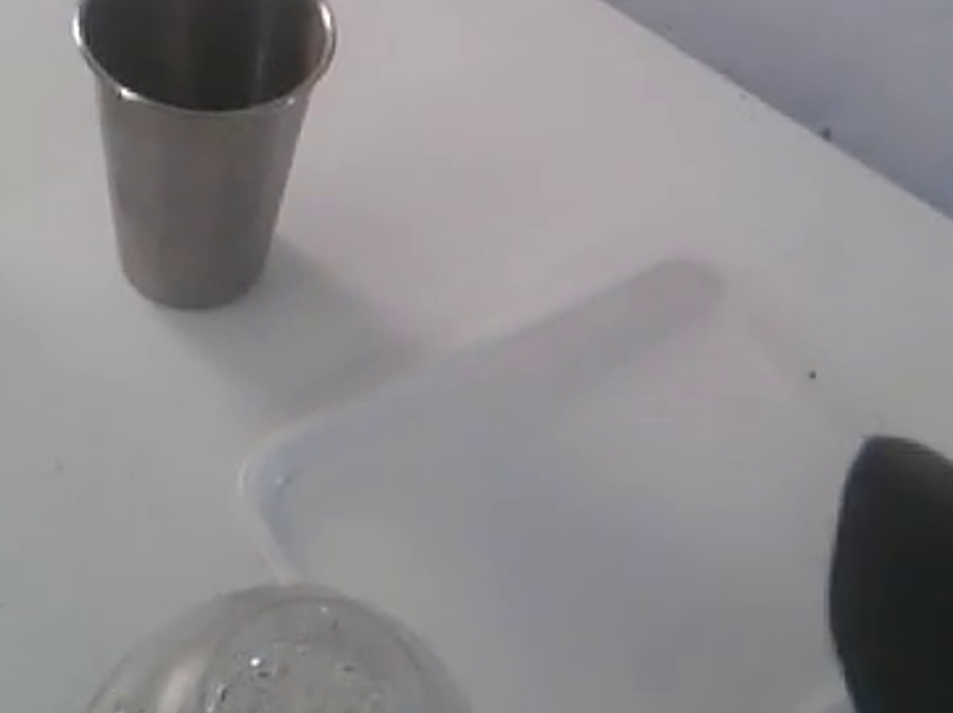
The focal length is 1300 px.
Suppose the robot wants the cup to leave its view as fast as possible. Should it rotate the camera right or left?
Right.
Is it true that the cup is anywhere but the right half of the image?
Yes.
